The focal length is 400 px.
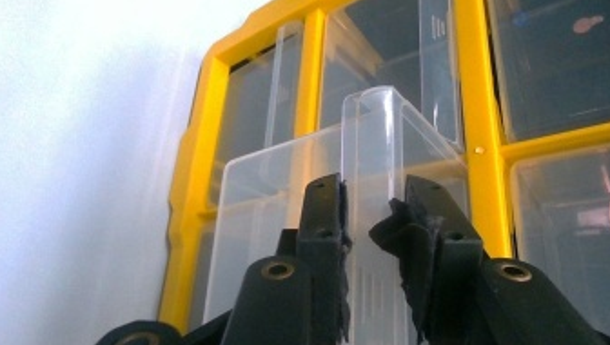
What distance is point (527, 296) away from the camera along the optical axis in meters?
0.062

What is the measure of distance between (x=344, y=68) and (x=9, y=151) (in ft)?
0.603

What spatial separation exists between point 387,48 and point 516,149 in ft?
0.318

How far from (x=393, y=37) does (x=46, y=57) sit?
0.198 meters

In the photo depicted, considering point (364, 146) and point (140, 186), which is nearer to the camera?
point (364, 146)

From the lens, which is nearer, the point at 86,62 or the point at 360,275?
the point at 360,275

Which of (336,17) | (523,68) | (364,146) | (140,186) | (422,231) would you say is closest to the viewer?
(422,231)

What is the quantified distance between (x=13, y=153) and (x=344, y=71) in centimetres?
18.2

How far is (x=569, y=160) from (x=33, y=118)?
262 millimetres

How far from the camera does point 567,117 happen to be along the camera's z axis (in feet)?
0.460

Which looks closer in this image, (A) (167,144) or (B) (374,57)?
(B) (374,57)

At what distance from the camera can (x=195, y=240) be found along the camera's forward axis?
10.18 inches

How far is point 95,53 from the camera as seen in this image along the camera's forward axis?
0.857 feet

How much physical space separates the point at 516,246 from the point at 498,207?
0.015m

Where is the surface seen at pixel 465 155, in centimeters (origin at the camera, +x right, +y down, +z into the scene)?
(6.4, -0.7, 15.4)

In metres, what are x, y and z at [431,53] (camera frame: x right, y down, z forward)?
(0.056, -0.053, 0.174)

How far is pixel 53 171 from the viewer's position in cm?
23.0

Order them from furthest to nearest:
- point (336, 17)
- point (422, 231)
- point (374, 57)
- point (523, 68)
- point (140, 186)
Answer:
point (140, 186), point (336, 17), point (374, 57), point (523, 68), point (422, 231)

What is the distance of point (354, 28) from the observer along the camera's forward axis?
0.771 feet

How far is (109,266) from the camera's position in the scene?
24.2 centimetres

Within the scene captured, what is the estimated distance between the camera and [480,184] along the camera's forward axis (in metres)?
0.145

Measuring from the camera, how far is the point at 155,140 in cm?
28.0

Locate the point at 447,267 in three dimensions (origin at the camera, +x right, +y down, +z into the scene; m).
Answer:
(0.028, 0.019, 0.075)
